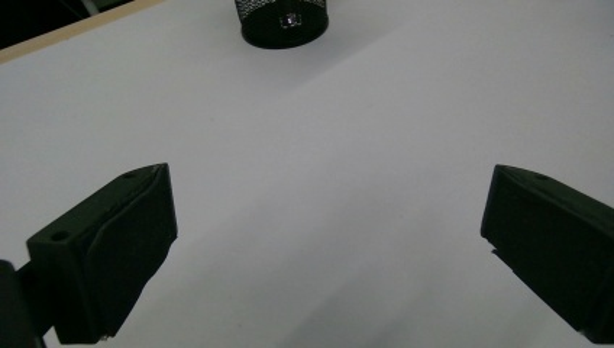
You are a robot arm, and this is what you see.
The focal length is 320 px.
the point at column 183, row 229 distance to camera (cm): 17
straight-line distance the cup at column 286, row 22 to the point at column 453, row 276 (cm): 22
distance camera to the cup at column 286, row 22 (cm): 26
the point at column 244, row 184 camera range (cm): 18
the point at column 154, row 155 → the point at column 49, row 44 length (cm): 27
closer to camera (the point at column 49, row 44 vs the point at column 453, row 276): point at column 453, row 276
nearer to lens (the point at column 590, row 244 / the point at column 404, row 167): point at column 590, row 244
sensor-to-point at column 154, row 155 distance (cm): 20
